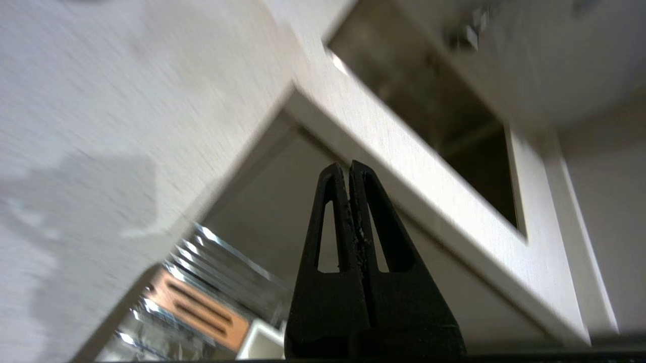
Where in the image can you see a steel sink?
(439, 116)

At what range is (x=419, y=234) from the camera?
1.638ft
